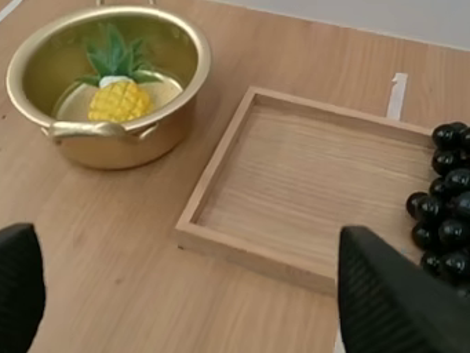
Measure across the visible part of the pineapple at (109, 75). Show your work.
Actual span ≈ 6.0 cm
Edge pixels: (85, 82), (149, 66)
Span in the image = √((149 - 85)² + (82 - 66)²) = 66 px
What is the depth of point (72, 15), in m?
0.49
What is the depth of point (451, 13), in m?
0.54
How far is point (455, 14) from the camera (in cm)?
53.8
